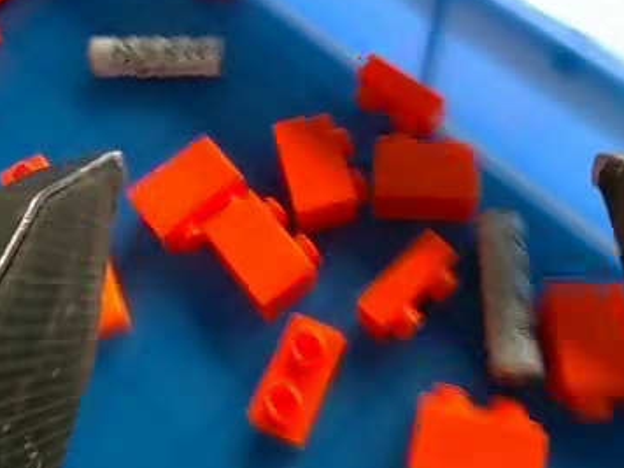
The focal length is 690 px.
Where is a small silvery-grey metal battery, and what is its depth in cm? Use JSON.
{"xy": [148, 56], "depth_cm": 24.0}
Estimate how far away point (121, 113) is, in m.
0.24
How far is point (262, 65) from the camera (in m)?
0.25
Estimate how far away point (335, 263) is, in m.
0.21
